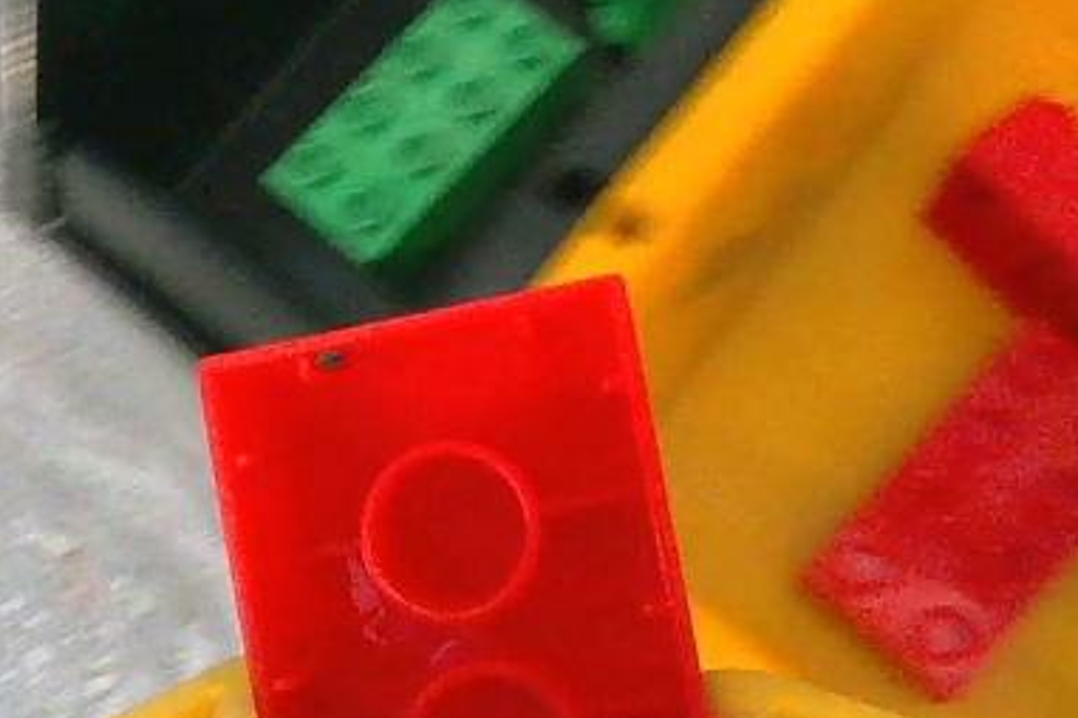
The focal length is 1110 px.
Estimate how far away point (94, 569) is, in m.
0.234
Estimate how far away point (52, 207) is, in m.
0.219
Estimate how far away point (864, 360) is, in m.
0.218
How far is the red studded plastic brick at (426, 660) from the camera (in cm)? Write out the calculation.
True span ≈ 2.9 cm
Edge pixels: (252, 687), (689, 620)
Span in pixels = √((689 − 252)² + (687 − 620)²) = 442 px
Depth = focal length × true span / span in pixels = 1110 × 2.9 / 442 = 7.3 cm
